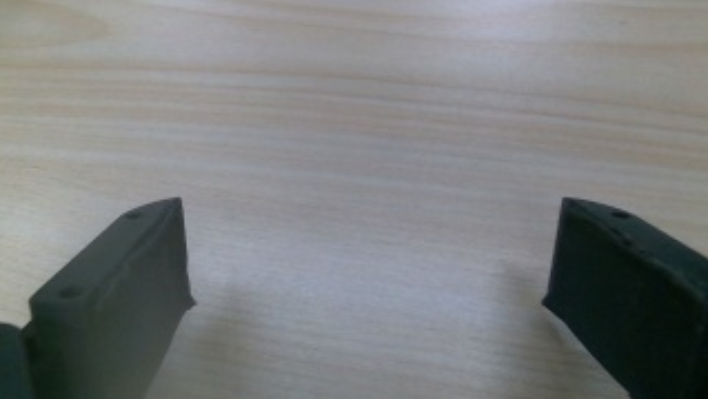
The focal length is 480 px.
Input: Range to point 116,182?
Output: 0.127 meters
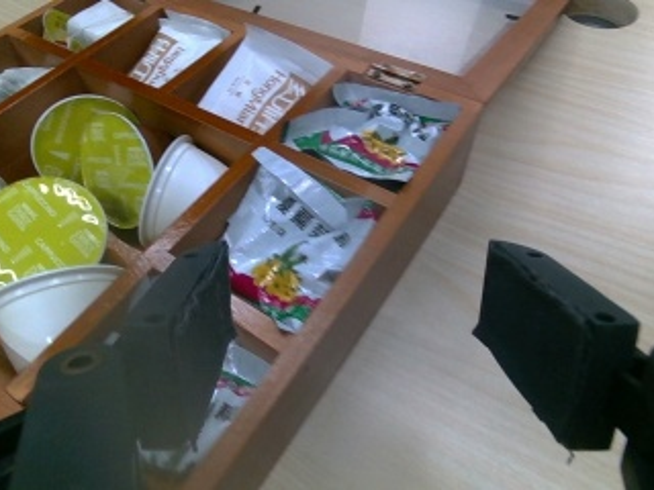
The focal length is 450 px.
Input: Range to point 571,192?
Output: 0.226 meters
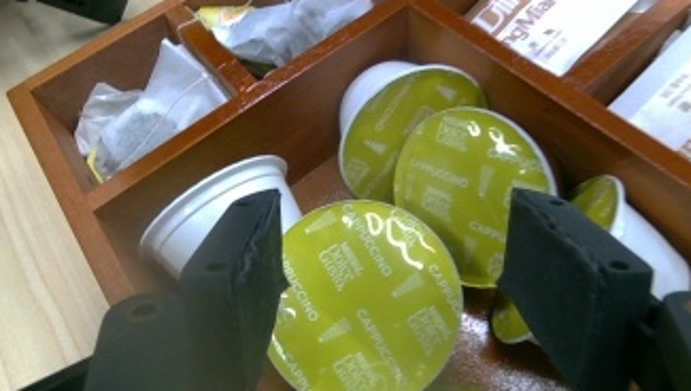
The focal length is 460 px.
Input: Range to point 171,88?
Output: 0.167 meters
